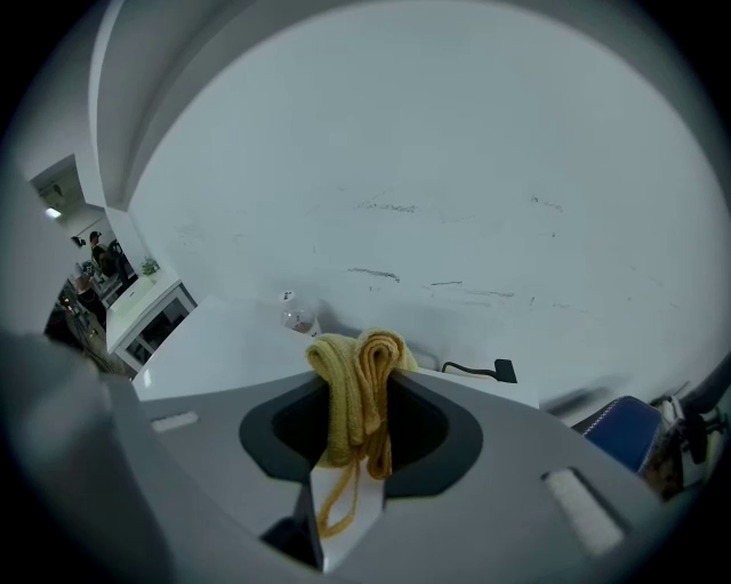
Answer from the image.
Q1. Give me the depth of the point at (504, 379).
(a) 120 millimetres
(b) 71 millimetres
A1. a

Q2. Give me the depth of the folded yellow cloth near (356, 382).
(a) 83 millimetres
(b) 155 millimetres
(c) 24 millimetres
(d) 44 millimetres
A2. a

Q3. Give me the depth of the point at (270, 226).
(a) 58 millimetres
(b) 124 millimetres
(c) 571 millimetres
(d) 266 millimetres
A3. d

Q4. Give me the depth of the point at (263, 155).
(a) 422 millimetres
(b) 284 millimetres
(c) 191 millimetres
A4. c

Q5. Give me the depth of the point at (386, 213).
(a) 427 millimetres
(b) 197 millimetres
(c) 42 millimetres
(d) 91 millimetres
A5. b

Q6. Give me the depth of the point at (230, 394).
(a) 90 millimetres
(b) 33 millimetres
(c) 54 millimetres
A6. c

